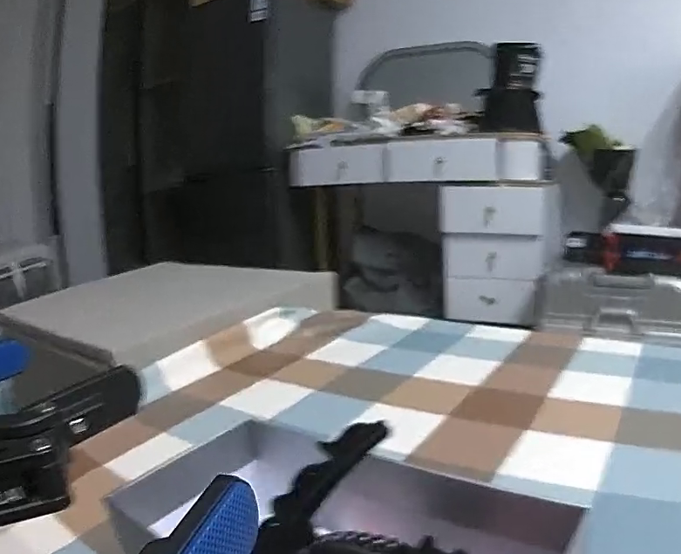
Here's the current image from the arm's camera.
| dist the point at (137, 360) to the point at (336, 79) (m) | 2.14 |
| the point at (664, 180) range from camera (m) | 1.74 |
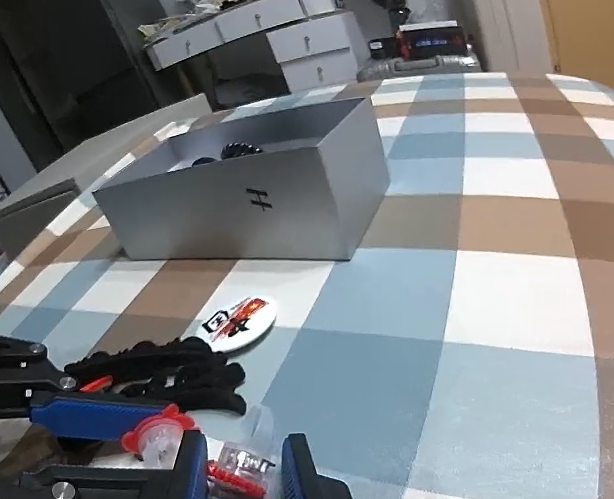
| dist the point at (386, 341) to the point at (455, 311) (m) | 0.03 |
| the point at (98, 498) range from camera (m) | 0.09 |
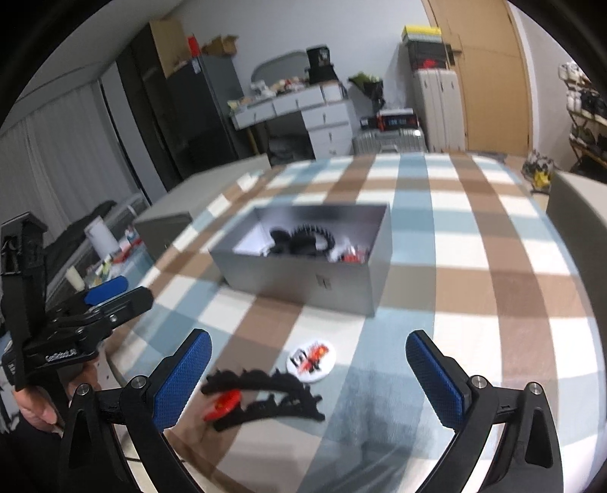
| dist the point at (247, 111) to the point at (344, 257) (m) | 1.86 |
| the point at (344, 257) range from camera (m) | 0.26 |
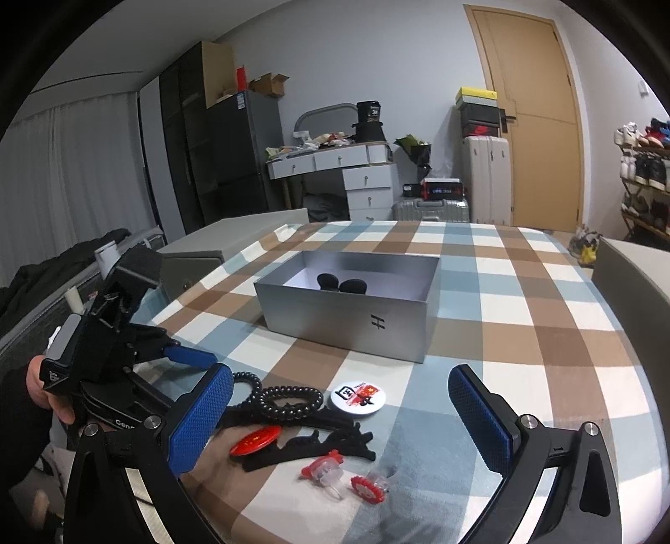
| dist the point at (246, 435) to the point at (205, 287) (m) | 0.36 |
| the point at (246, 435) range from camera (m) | 0.16 |
